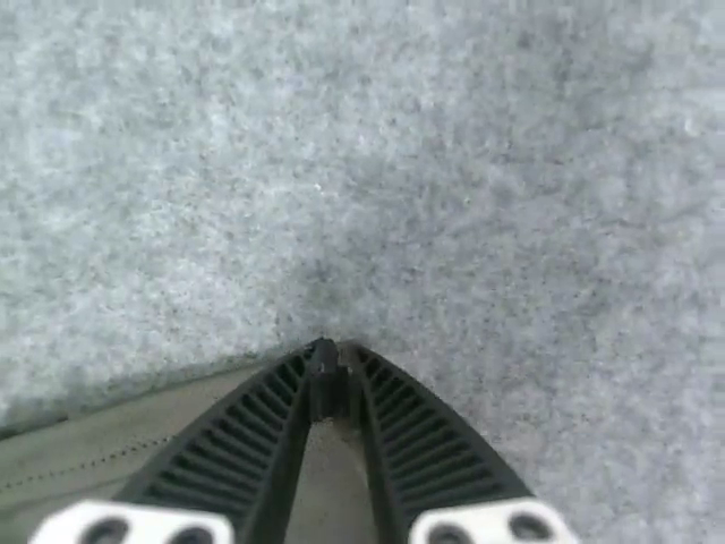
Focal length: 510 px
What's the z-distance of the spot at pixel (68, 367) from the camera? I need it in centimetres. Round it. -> 14
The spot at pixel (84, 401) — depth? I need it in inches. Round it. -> 6
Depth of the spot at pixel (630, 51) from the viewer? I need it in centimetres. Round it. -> 13
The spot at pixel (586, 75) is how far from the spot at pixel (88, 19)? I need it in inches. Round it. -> 5
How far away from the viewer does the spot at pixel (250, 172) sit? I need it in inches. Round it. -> 5
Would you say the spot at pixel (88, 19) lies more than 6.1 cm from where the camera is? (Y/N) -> Y
